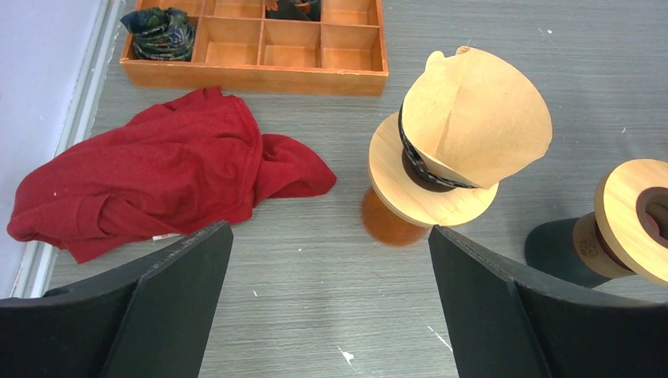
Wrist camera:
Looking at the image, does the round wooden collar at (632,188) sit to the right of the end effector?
yes

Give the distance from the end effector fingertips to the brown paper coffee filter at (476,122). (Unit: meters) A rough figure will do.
0.19 m

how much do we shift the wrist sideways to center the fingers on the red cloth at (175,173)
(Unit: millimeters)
left by 171 mm

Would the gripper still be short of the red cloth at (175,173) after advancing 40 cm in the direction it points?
no

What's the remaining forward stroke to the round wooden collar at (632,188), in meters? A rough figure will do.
0.12 m

